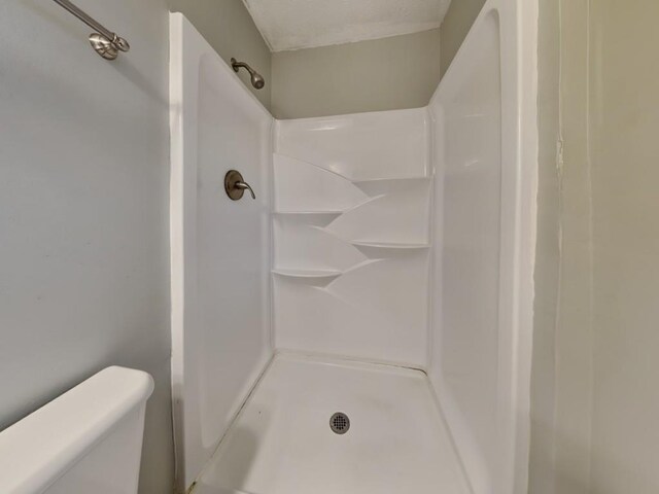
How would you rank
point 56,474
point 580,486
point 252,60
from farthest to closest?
point 252,60 > point 580,486 > point 56,474

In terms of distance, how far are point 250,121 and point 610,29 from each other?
118 cm

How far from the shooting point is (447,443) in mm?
868

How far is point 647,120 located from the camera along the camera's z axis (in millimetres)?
354

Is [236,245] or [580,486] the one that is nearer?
[580,486]

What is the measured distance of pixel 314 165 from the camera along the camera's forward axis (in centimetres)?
134

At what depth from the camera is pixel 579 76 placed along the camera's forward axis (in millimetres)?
447

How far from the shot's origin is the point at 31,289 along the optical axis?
1.32ft

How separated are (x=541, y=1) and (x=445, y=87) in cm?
52

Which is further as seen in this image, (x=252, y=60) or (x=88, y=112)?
(x=252, y=60)

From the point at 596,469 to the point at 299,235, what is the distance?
1.27 meters

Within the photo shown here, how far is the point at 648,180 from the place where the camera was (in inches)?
13.9

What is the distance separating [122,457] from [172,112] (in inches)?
32.5

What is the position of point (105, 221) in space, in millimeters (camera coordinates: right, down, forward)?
(-494, -56, 521)

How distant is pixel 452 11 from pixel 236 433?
81.9 inches

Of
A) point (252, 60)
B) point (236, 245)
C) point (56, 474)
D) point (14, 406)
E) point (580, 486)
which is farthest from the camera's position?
point (252, 60)

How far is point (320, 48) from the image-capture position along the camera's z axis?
145cm

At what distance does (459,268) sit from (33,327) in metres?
1.13

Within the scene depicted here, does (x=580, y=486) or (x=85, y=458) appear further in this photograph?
(x=580, y=486)

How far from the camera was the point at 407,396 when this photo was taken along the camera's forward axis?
1.11 metres

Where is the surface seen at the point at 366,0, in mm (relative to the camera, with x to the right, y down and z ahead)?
(176, -1186, 1136)

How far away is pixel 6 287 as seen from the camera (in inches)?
14.7

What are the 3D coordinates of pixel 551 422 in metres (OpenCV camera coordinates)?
(0.46, 0.37, 0.49)
